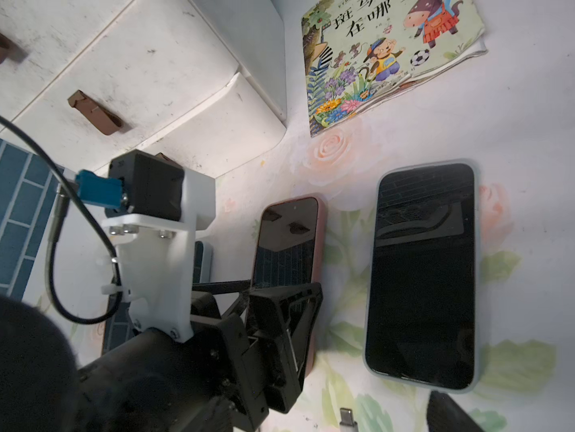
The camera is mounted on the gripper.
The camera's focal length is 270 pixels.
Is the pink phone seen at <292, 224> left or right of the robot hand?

left

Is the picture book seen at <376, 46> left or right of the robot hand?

right

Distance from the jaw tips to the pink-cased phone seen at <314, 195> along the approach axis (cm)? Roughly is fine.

19 cm

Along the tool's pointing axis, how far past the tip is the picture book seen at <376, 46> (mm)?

281 mm

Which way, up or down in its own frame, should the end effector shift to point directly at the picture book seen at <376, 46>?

up

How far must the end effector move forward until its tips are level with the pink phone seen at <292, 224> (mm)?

179 mm

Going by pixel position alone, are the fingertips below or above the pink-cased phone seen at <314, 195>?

below

